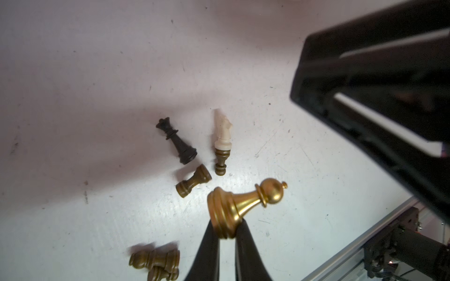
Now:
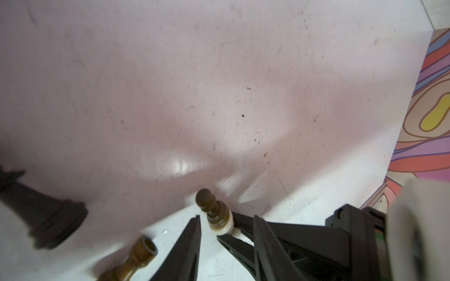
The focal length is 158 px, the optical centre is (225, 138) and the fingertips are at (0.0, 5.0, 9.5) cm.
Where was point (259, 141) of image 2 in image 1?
[283, 121]
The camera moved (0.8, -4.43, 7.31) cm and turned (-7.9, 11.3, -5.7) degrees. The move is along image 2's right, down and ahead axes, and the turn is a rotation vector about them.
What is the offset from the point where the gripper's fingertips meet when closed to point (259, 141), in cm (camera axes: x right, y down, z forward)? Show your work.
Same point in image 1: (283, 121)
Lens distortion: small
Without the rotation = (283, 121) rotated by (7.9, -11.3, 5.7) degrees = (253, 104)
Parallax in y = 104 - 141 = -37 px
Pixels from centre = 104 - 138 = -34 px
Depth = (focal length * move down - pixels from centre * move ahead) / parallax = (158 * (-4.43) - (-34) * 7.31) / (-37) = (-699.94 - (-248.54)) / (-37) = -451.4 / (-37) = 12.2 cm
Right of the camera = (x - centre x) * depth / focal length = (259 - 225) * 12.2 / 158 = 2.6 cm
Down from the camera = (y - centre y) * depth / focal length = (141 - 138) * 12.2 / 158 = 0.2 cm
From the fingertips = (right, down, depth) - fingertips = (2.6, 0.2, 12.2) - (0.0, 5.0, 9.5) = (2.6, -4.8, 2.7) cm
Between the fingers? no
